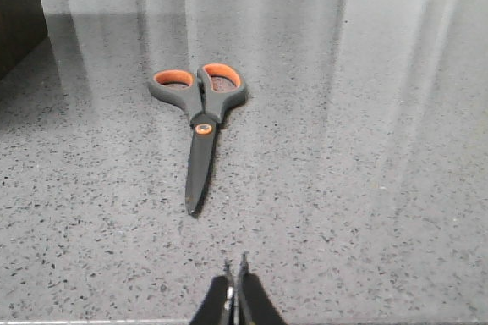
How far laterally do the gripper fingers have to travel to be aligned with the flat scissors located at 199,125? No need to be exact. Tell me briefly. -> 2 centimetres left.
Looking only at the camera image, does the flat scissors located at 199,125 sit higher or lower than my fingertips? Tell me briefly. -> The flat scissors located at 199,125 is higher in the camera image.
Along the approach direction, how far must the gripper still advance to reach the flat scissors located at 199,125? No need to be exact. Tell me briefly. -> Roughly 18 centimetres ahead of the tips.
